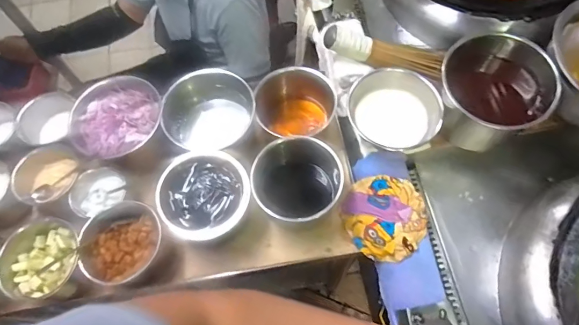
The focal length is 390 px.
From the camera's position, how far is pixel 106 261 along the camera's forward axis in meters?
0.670

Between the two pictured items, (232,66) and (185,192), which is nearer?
(185,192)

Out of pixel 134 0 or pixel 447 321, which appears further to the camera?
pixel 134 0

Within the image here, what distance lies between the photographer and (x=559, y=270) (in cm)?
62.7

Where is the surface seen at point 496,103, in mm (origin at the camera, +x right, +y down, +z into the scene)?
(402, -115, 754)

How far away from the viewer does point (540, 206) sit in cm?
71.7

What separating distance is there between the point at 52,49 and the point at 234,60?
645 millimetres

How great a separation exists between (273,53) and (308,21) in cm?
73.0

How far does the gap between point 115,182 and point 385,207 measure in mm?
525

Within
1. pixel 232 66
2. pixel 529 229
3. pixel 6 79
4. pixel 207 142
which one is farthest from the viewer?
pixel 6 79

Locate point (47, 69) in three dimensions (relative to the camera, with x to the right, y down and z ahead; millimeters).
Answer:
(-797, -307, 1274)

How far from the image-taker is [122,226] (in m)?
0.705

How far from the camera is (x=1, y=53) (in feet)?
3.622

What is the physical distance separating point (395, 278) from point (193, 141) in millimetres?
483

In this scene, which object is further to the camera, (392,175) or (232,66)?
(232,66)

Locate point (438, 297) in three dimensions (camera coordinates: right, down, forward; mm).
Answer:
(254, 231, 662)

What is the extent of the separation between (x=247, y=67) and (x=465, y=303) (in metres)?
0.758

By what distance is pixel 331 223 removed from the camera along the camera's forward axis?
739mm

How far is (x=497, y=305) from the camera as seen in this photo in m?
0.704

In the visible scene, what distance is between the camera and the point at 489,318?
2.296 feet

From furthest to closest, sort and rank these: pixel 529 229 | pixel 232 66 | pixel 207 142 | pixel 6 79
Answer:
1. pixel 6 79
2. pixel 232 66
3. pixel 207 142
4. pixel 529 229

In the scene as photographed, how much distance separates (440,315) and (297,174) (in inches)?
14.49

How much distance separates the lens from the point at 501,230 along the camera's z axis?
751 millimetres
